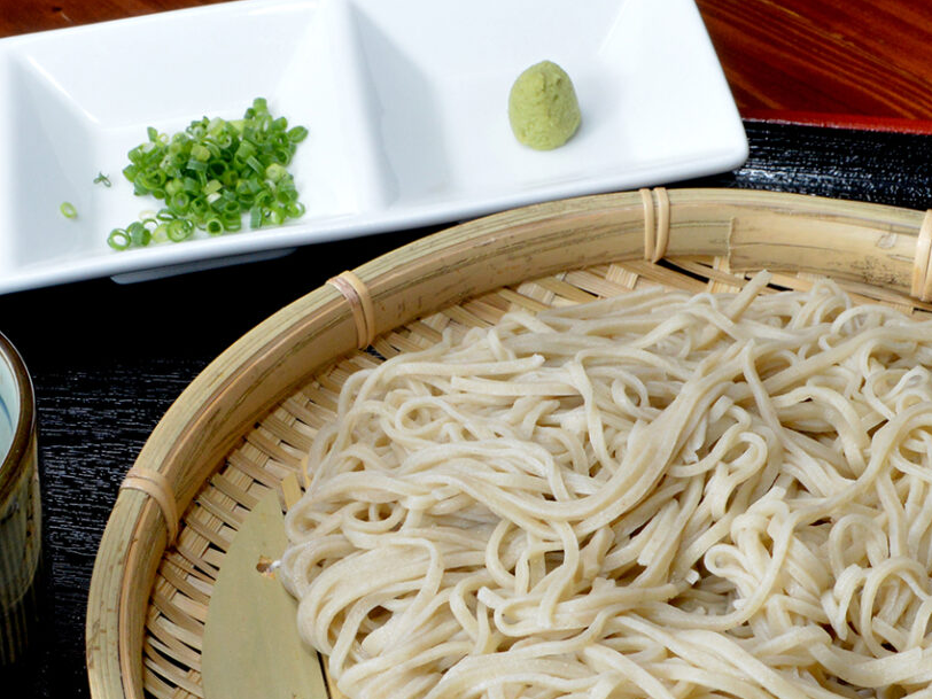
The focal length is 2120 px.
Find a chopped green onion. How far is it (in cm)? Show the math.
Pixel: (212, 177)
Edge pixels: (108, 234), (307, 136)
Apparent span = √((307 − 108)² + (234 − 136)²) = 222 px
Actual span ≈ 4.8 cm
Depth = focal length × actual span ÷ apparent span = 2120 × 4.8 ÷ 222 = 45.8 cm
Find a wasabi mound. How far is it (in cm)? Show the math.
Pixel: (543, 107)
Edge pixels: (543, 61), (543, 150)
Apparent span = 150 − 61 = 89 px
Actual span ≈ 2.0 cm
Depth = focal length × actual span ÷ apparent span = 2120 × 2.0 ÷ 89 = 47.6 cm
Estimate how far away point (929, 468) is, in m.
0.372
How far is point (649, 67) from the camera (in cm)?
49.5
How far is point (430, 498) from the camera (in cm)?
37.4
